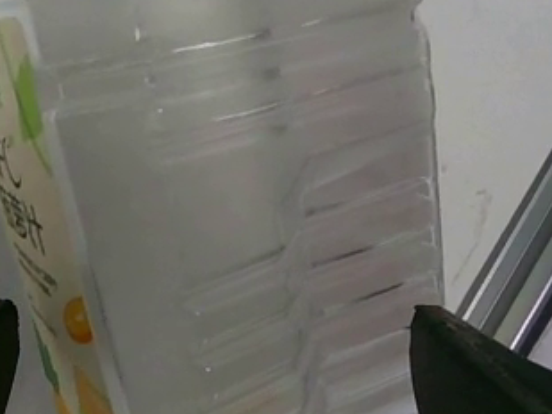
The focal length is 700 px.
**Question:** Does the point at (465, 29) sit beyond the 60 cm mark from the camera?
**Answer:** no

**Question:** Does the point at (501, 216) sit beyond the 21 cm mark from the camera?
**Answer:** yes

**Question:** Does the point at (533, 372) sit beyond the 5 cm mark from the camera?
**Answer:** yes

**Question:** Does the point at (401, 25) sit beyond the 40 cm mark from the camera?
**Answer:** no

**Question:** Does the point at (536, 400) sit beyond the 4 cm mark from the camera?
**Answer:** yes

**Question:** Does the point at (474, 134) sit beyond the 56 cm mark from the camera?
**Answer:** no

